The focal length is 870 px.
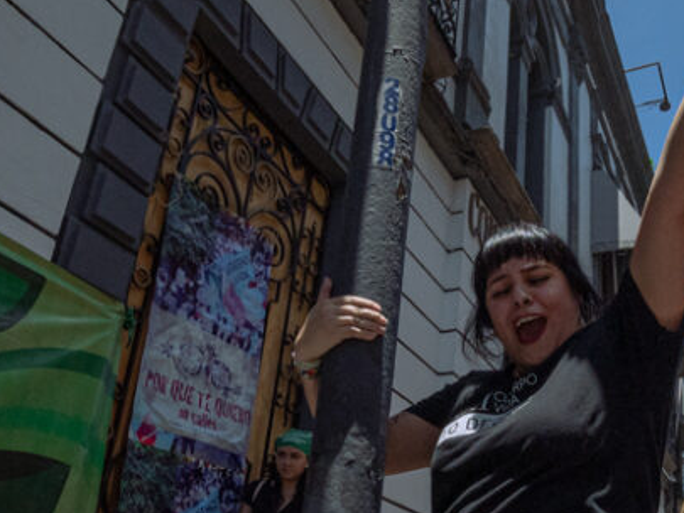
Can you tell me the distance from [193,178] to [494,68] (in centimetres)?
544

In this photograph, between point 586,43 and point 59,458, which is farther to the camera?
point 586,43

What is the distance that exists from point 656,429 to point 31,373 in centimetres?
304

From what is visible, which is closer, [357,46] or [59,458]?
[59,458]

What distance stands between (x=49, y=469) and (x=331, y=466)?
2.75 meters

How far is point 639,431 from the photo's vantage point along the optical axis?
137 cm

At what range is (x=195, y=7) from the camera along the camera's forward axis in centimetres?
535

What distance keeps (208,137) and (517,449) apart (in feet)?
14.8

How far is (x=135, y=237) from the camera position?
4651 mm

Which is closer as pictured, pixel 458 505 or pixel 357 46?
pixel 458 505

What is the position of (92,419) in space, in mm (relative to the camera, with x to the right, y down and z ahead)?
(-1104, 747, 4043)

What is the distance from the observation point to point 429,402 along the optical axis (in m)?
1.89

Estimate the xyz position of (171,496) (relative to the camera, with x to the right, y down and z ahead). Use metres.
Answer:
(-0.91, 1.31, 4.76)

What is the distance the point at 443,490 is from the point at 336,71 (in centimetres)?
573

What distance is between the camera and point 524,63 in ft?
38.7

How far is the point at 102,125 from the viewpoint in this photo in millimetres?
4610

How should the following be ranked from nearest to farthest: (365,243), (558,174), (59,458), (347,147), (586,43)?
(365,243), (59,458), (347,147), (558,174), (586,43)

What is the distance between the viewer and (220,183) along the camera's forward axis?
5.66 m

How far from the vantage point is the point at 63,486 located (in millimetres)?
3837

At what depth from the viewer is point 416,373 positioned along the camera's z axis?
6970 millimetres

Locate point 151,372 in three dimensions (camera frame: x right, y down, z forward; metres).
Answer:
(-1.01, 0.64, 4.85)

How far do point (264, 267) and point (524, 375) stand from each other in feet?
13.9

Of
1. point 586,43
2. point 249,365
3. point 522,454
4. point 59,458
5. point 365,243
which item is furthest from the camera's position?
point 586,43
